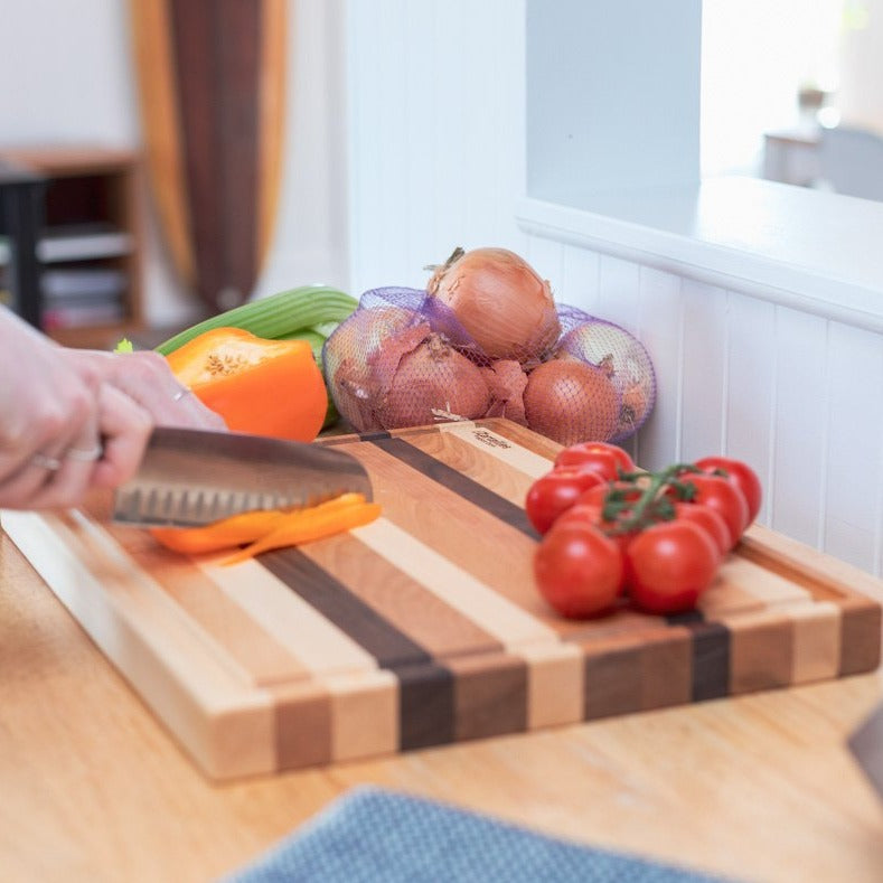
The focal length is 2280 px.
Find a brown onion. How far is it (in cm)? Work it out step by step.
Position in the image: (499, 303)
Edge pixels: (448, 259), (551, 347)
Apparent size = √((551 − 448)² + (347 − 259)²) = 135 px
Real size ≈ 9.8 cm
Distance = focal length × real size ÷ apparent size = 2280 × 9.8 ÷ 135 = 165.5 cm
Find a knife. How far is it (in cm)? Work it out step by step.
Position in the image: (229, 478)
Edge pixels: (115, 491), (364, 469)
Apparent size = √((364 − 115)² + (491 − 469)²) = 250 px
Real size ≈ 14.4 cm
Distance = focal length × real size ÷ apparent size = 2280 × 14.4 ÷ 250 = 131.3 cm
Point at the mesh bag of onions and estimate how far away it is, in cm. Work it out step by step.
Position in the image: (486, 356)
Edge pixels: (327, 340), (654, 376)
Apparent size = √((654 − 327)² + (376 − 340)²) = 329 px
Real size ≈ 23.6 cm
Distance = focal length × real size ÷ apparent size = 2280 × 23.6 ÷ 329 = 163.6 cm
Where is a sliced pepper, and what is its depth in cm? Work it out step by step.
Position in the image: (269, 526)
Edge pixels: (161, 544), (378, 508)
Apparent size = √((378 − 161)² + (544 − 508)²) = 220 px
Real size ≈ 13.0 cm
Distance = focal length × real size ÷ apparent size = 2280 × 13.0 ÷ 220 = 134.7 cm
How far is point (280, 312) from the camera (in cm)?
172.7
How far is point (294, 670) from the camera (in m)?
1.198
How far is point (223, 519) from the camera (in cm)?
132.7
